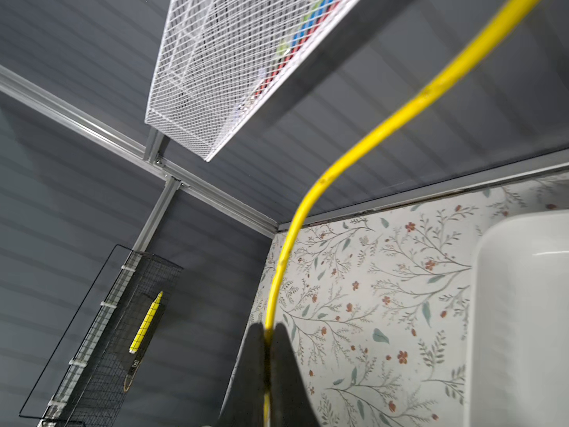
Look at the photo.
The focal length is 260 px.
For alignment with the white tray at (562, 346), the direction of travel is right.
In the gripper's forward direction, the gap from the tips to the white tray measures 10.0 cm.
